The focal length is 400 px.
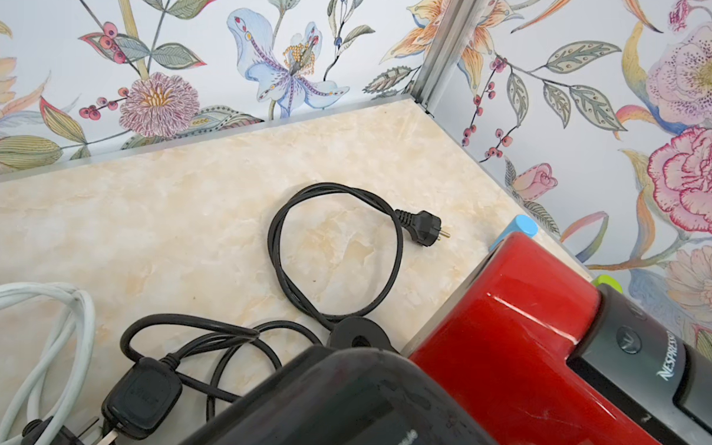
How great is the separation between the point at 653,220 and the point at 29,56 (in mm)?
728

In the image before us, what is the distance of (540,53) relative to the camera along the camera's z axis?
61.1 cm

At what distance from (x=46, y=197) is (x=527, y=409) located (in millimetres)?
436

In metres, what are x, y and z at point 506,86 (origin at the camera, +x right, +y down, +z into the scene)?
(0.235, -0.198, 0.659)

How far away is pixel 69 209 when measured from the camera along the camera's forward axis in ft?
1.207

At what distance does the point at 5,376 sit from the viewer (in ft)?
0.877

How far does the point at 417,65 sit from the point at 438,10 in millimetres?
86

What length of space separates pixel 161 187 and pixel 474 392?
1.185ft

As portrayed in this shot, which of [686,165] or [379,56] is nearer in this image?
[686,165]

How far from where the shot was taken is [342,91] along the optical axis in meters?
0.643

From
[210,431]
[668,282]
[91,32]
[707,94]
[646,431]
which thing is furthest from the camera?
[668,282]

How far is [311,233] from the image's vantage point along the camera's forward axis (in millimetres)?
444

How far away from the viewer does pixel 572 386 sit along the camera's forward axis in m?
0.190

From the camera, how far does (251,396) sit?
0.094 metres

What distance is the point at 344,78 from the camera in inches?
24.54

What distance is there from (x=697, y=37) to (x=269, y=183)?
0.510m

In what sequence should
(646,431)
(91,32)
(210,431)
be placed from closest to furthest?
(210,431) → (646,431) → (91,32)

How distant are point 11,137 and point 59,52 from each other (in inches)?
3.75

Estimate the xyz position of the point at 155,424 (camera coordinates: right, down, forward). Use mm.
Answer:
(-135, 128, 251)

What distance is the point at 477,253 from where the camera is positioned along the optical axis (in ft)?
1.682

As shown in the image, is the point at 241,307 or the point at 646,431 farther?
the point at 241,307

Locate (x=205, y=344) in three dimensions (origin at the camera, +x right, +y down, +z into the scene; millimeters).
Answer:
(-128, 97, 323)

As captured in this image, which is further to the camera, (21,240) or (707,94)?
(707,94)
